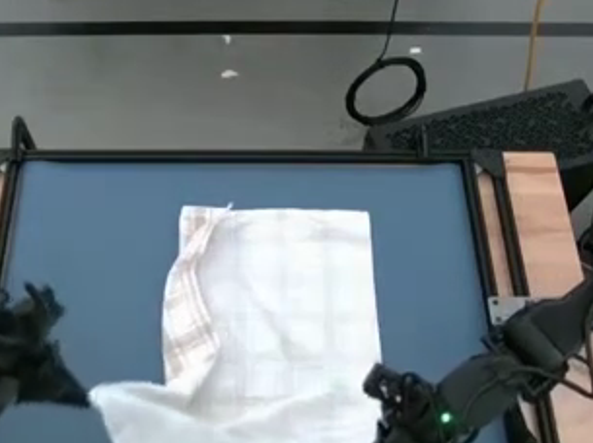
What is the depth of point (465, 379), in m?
0.586
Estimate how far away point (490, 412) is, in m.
0.574
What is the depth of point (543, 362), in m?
0.631
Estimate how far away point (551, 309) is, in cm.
64.8
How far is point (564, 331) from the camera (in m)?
0.638
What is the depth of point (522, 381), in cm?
61.8
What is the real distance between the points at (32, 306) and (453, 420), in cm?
45.2
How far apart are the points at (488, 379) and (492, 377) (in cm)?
0.4
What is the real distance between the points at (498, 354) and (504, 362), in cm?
5.3
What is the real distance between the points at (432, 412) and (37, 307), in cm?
42.6
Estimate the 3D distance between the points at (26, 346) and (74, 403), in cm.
8.3
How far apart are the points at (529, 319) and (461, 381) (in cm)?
12.2
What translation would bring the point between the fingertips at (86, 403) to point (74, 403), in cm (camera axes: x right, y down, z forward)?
-1.1, -0.2, -0.8
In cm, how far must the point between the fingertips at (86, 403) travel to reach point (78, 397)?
1.6
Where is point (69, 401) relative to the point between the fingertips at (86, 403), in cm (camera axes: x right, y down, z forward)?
-1.6, -0.5, -1.1
